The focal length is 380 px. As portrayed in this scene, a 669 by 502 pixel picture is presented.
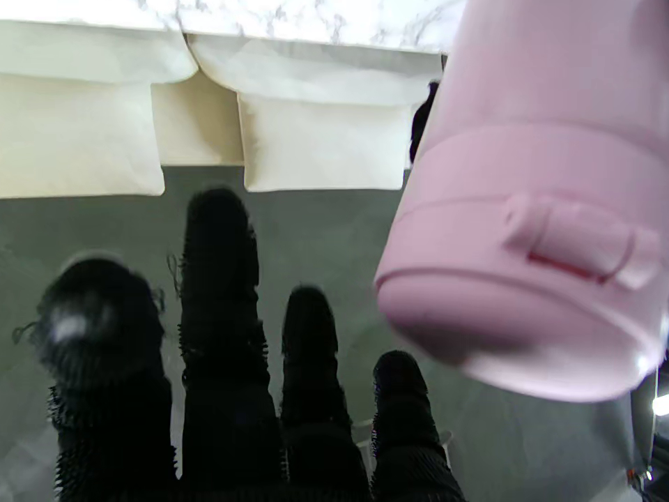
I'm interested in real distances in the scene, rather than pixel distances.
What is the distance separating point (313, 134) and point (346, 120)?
0.224 feet

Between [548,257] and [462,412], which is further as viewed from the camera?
[462,412]

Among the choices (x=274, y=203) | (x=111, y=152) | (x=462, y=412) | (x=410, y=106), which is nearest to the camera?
(x=111, y=152)

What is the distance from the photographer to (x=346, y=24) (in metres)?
0.43

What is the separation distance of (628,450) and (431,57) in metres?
1.32

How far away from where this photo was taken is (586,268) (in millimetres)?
77

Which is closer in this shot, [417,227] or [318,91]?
[417,227]

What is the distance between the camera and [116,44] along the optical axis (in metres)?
0.47

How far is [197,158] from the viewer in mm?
548

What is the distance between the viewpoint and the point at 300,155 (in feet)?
2.08

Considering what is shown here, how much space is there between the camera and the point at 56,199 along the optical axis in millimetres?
456

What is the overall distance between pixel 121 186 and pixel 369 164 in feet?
1.34

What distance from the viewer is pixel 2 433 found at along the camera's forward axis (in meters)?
0.43

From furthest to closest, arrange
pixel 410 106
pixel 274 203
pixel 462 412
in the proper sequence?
1. pixel 462 412
2. pixel 410 106
3. pixel 274 203

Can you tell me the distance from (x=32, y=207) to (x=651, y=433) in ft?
5.76

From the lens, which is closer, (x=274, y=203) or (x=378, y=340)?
(x=274, y=203)

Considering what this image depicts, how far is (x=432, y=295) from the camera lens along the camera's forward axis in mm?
86

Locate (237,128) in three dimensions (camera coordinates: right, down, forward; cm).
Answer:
(-14.9, -18.8, 58.0)

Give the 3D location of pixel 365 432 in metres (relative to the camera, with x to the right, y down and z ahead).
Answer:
(0.056, 0.331, 0.691)

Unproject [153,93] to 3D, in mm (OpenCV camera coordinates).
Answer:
(-251, -218, 516)

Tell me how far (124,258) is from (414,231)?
50.5 centimetres

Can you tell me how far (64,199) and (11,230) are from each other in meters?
0.07

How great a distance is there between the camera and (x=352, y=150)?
67.9 cm
